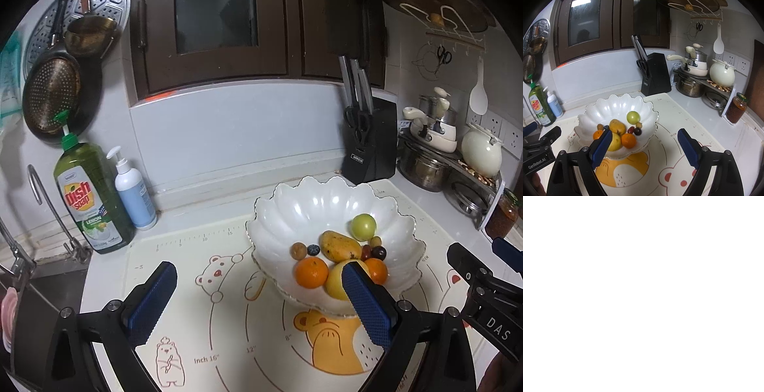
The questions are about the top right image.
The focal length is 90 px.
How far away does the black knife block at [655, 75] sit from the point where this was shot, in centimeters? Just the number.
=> 44.6
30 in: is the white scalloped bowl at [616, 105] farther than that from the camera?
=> no
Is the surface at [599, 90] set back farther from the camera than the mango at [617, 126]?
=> yes
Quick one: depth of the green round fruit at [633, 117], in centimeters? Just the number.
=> 31.5
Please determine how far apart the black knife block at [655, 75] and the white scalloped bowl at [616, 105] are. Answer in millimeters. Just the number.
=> 237
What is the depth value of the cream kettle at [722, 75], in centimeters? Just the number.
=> 32.2
